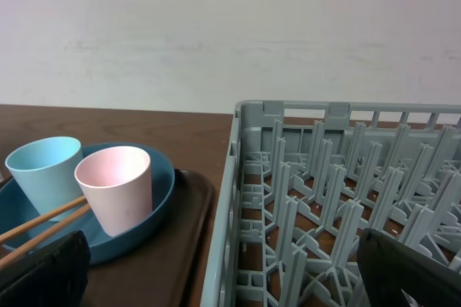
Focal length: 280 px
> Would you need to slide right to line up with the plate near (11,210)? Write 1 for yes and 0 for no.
0
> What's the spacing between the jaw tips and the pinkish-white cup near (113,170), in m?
0.247 metres.
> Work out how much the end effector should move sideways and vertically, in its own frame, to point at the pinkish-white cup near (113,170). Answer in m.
0.118 metres to the left / 0.078 metres down.
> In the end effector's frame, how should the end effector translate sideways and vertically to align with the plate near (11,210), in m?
0.232 metres to the left / 0.116 metres down.
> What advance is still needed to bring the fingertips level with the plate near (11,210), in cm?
18.0 centimetres.
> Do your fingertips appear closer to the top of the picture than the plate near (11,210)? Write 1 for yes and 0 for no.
0.
